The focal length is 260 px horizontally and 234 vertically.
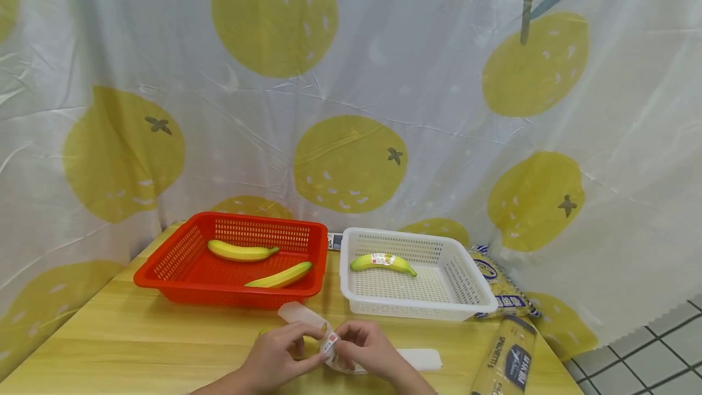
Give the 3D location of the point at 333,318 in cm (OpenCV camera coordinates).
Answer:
(-5.6, 29.6, 57.5)

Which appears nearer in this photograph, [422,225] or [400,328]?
[400,328]

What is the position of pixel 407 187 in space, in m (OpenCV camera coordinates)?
(0.150, -0.036, 0.786)

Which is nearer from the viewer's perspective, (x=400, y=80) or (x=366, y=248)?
(x=400, y=80)

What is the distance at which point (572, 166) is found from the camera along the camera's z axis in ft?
2.15

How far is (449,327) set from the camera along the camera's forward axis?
587 mm

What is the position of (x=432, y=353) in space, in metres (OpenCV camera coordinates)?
(0.152, 0.353, 0.529)

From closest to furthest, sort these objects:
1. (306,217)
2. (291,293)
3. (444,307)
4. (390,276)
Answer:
(291,293), (444,307), (390,276), (306,217)

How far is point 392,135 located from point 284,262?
0.48 metres

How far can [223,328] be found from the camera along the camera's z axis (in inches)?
20.04

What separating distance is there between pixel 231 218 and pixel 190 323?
0.29 m

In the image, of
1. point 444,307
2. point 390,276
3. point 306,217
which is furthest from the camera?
point 306,217

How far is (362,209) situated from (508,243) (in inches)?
17.98

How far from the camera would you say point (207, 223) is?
689mm

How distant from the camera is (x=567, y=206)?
63.4cm

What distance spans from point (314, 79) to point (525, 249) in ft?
2.47

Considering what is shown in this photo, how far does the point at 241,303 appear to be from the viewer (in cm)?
53.4

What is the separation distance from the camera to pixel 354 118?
66.2 cm

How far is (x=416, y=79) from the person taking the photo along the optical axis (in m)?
0.62

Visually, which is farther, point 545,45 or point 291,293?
point 545,45

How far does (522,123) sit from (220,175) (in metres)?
0.84

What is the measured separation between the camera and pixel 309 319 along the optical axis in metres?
0.48

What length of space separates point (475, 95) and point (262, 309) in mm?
747
